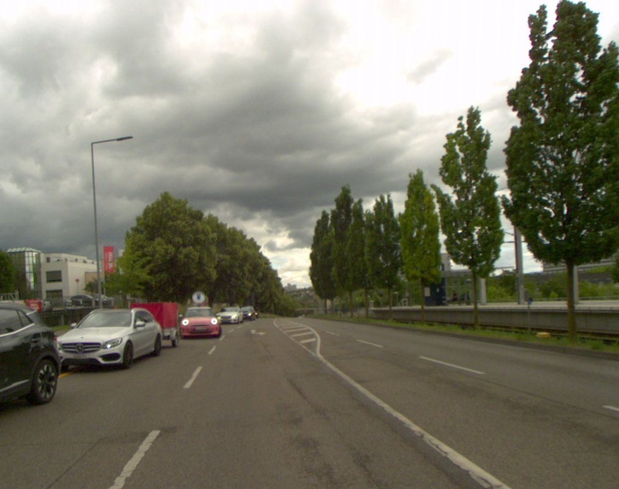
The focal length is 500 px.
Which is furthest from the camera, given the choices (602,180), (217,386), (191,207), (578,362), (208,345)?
(191,207)

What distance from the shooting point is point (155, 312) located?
1605cm

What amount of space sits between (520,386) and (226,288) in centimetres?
4893

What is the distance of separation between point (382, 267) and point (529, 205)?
58.2ft

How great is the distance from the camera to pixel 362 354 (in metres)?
14.0

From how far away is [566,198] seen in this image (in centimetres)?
1484

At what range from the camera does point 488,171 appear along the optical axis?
827 inches

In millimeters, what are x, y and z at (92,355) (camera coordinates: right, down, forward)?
(-4918, 2481, 10446)

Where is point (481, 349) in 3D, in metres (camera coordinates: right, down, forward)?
(4.85, 3.09, 14.85)

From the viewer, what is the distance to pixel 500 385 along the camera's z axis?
9.06 meters

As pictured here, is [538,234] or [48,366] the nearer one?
[48,366]

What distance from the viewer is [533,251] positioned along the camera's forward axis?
15.5 m

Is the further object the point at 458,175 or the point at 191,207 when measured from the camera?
the point at 191,207

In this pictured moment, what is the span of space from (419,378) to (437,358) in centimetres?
319

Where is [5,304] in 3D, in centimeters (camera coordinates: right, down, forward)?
(-2222, 428, 3326)

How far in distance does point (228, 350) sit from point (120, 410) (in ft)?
30.6

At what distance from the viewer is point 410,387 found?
8779 mm

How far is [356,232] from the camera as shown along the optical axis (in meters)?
37.7

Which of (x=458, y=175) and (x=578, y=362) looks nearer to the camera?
(x=578, y=362)

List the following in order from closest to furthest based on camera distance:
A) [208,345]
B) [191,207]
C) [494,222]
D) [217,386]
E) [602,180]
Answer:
1. [217,386]
2. [602,180]
3. [208,345]
4. [494,222]
5. [191,207]

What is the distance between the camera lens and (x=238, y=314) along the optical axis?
38.9m

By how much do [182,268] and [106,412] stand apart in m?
33.8

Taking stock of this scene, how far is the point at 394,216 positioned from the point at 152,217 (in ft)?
68.1
